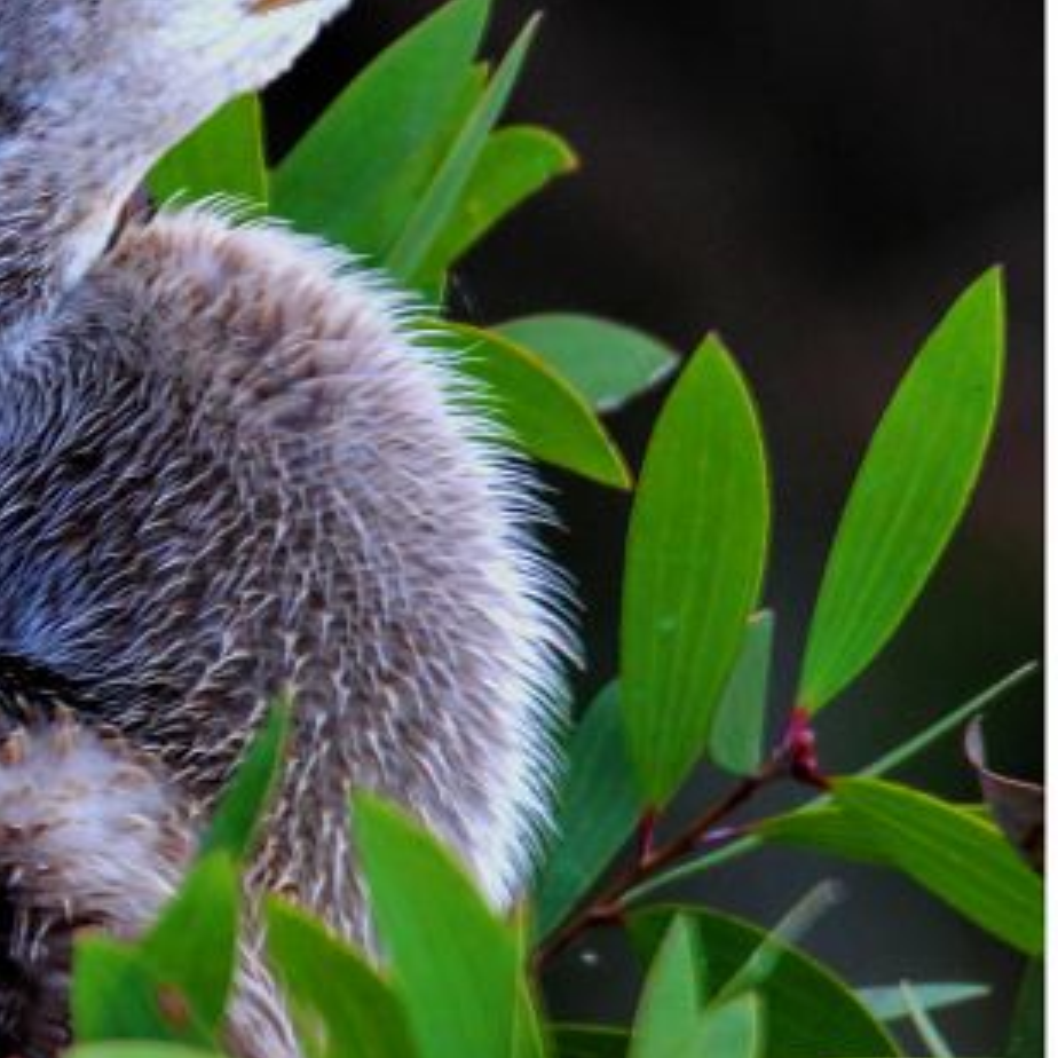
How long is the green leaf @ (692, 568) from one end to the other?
It comes to about 0.070 m.

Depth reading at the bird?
Maybe 0.714 m.

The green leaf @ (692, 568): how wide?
It measures about 0.020 m.

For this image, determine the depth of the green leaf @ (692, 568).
Somewhere near 0.682 m.

